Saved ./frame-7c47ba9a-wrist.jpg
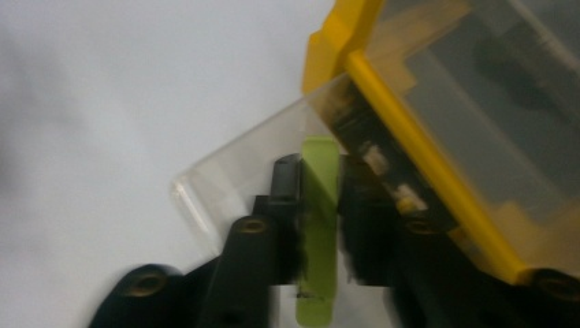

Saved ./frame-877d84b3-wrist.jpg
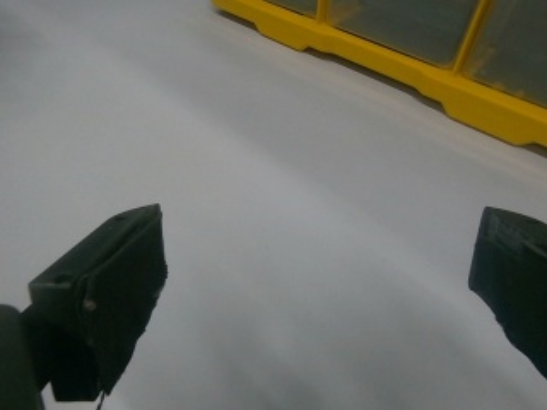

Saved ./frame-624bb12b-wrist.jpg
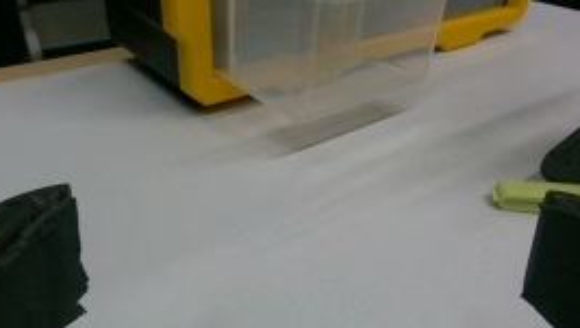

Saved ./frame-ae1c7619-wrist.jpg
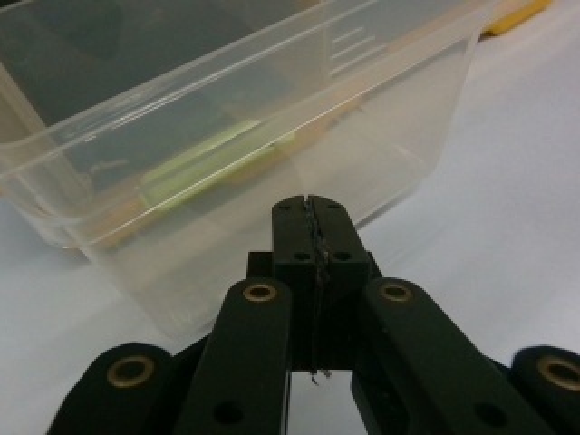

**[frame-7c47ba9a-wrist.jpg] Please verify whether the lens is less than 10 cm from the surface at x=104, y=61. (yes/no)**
no

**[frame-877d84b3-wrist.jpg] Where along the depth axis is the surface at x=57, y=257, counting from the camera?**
18.4 cm

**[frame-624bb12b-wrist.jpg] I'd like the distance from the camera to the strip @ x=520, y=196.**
24.1 cm

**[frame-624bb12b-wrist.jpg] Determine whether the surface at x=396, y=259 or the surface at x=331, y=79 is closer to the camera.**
the surface at x=396, y=259

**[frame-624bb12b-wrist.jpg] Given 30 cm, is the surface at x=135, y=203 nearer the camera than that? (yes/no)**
yes

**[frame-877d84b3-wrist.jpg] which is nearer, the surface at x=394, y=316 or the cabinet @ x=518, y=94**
the surface at x=394, y=316

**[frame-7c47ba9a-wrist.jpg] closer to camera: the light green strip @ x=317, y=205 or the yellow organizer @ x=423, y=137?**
the light green strip

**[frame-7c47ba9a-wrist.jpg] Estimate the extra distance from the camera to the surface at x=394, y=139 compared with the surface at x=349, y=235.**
6.5 cm

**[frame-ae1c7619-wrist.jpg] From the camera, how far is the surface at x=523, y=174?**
17.8 cm

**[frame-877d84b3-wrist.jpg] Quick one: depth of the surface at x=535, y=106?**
23.3 cm

